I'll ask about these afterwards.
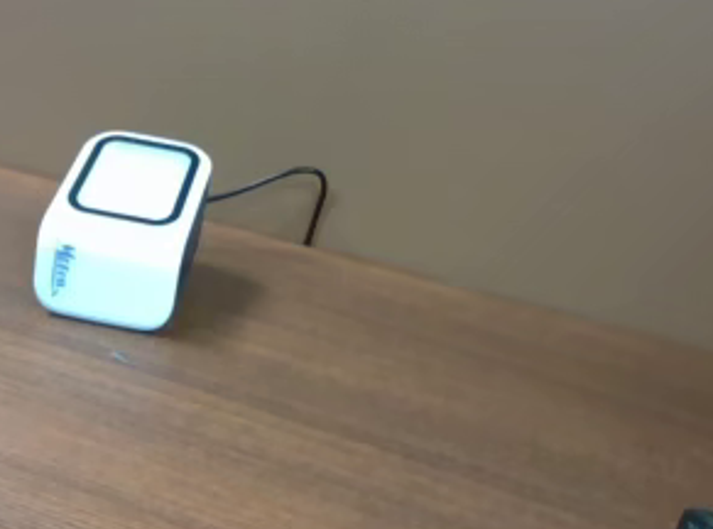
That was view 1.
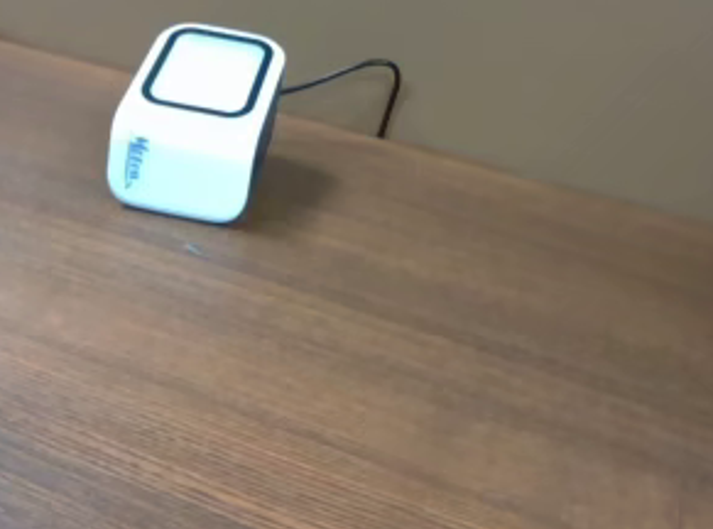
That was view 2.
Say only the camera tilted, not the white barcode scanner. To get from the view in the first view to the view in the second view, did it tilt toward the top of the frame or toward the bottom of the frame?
toward the bottom of the frame
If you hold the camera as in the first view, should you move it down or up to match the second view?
down
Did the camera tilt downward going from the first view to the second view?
yes
